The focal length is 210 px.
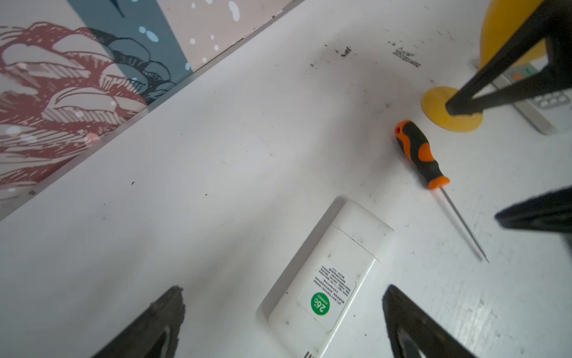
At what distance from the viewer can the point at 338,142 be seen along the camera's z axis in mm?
257

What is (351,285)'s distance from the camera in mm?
177

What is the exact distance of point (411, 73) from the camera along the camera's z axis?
310mm

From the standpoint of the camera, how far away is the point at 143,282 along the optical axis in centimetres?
19.1

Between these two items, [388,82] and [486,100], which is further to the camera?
[388,82]

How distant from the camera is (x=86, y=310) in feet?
0.593

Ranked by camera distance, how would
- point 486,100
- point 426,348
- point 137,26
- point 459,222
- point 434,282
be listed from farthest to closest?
point 137,26 > point 459,222 > point 434,282 > point 486,100 > point 426,348

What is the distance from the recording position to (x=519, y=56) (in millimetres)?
139

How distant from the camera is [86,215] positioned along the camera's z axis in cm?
21.6

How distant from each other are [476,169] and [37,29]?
482mm

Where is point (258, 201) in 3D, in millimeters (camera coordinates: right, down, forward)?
(-29, 22, 225)

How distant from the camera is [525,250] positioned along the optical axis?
205mm

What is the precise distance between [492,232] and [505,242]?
12 millimetres

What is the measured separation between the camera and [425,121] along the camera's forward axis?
0.271 metres

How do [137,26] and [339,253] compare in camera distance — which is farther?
[137,26]

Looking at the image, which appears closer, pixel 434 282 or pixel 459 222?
pixel 434 282

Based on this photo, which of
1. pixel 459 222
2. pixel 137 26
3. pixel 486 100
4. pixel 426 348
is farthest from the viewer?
pixel 137 26

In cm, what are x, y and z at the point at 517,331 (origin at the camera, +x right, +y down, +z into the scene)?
(19.2, 11.8, 17.8)

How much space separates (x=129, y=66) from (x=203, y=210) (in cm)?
21.5

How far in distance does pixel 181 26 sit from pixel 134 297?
325 mm

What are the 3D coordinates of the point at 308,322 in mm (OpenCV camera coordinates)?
(17, 106, 167)

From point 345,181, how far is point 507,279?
16.3cm

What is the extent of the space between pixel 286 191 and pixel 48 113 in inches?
11.30
